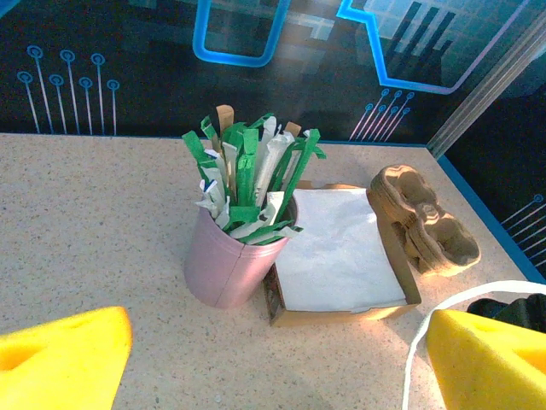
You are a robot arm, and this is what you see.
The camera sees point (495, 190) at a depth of 77 centimeters.
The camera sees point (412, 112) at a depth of 77 centimeters.
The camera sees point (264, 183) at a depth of 34 centimeters.
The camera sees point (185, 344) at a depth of 39 centimeters.
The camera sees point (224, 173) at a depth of 29 centimeters.
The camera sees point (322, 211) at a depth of 54 centimeters.
